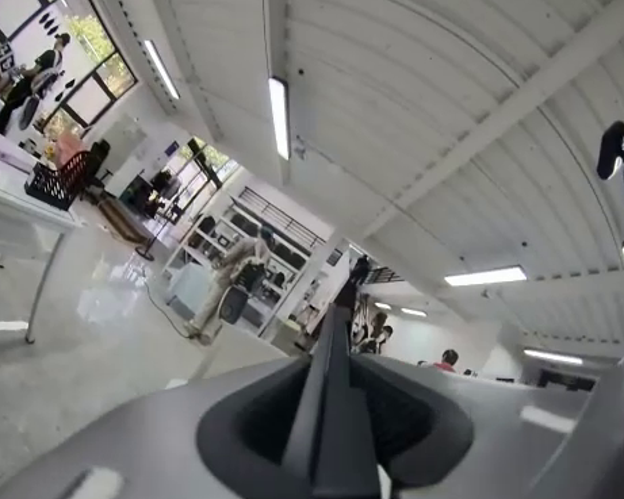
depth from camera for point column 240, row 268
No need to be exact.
7 feet.
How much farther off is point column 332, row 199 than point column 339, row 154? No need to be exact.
4 feet.
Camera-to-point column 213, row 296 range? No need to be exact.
7 feet.
